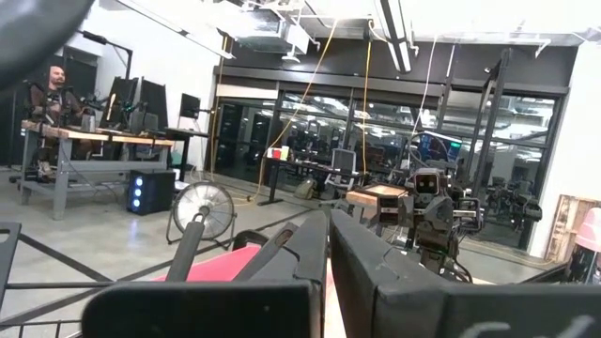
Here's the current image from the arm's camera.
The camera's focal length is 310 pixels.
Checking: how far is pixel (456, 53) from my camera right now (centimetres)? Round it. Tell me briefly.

Pixel (456, 53) is at a depth of 470 centimetres.

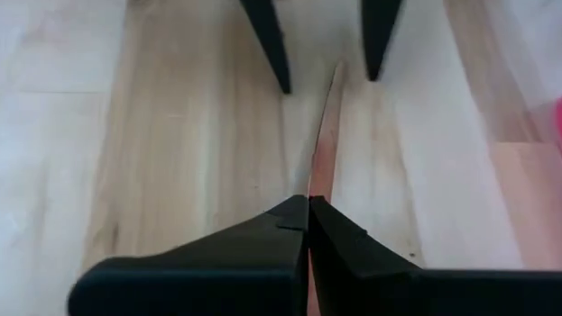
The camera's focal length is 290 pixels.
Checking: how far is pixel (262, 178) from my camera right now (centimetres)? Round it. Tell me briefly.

Pixel (262, 178) is at a depth of 12 centimetres.

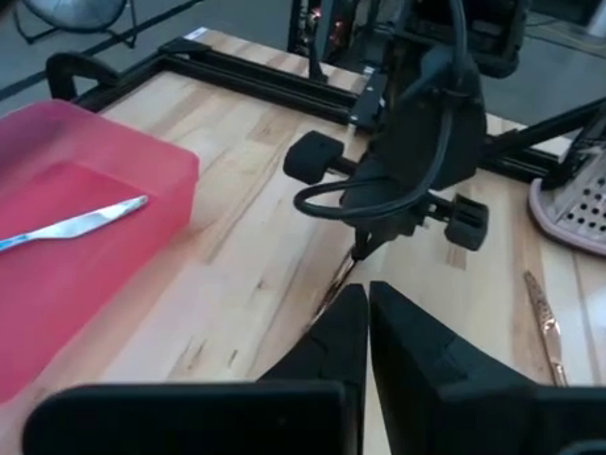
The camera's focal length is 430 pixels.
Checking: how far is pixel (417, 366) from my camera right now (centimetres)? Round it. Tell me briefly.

Pixel (417, 366) is at a depth of 6 centimetres.

